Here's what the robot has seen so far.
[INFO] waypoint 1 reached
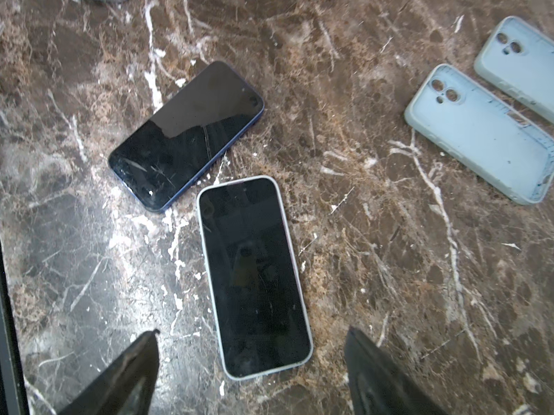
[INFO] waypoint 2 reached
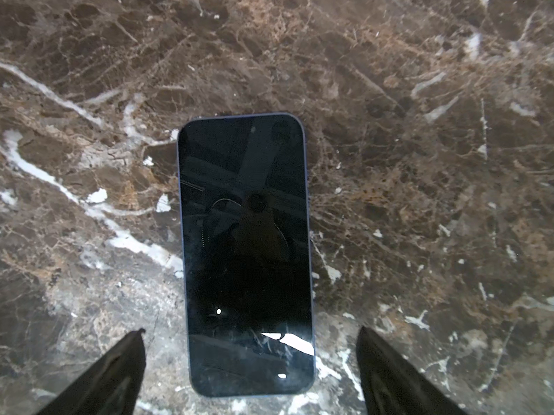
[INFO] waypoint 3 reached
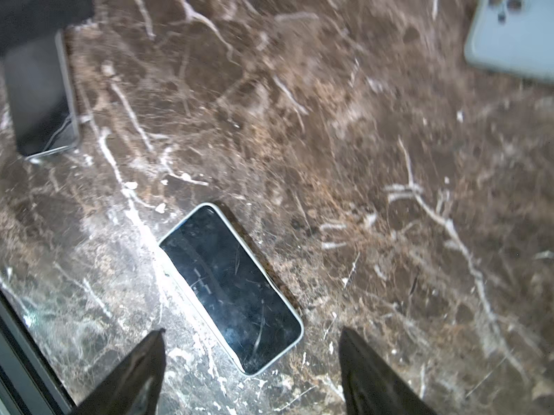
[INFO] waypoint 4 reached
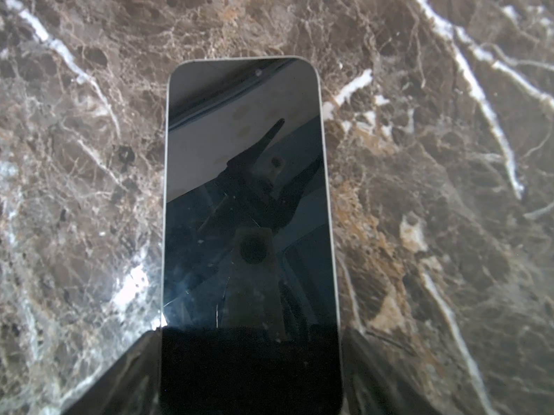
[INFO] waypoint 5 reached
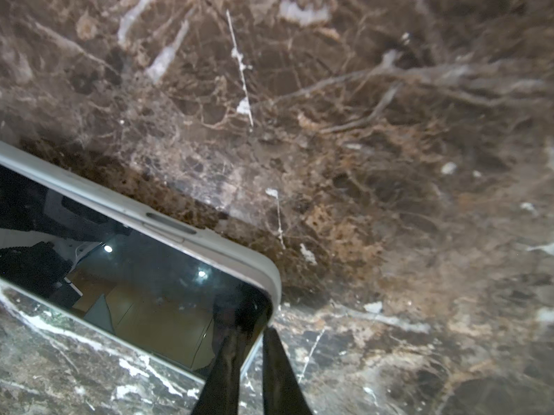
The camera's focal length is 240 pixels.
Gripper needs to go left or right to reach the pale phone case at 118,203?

left

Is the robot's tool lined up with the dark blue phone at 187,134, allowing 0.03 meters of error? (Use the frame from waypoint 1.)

No

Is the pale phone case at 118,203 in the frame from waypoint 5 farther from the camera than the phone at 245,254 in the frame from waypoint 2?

No

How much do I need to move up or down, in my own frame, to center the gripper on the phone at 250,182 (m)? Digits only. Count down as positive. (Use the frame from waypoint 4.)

-0.050

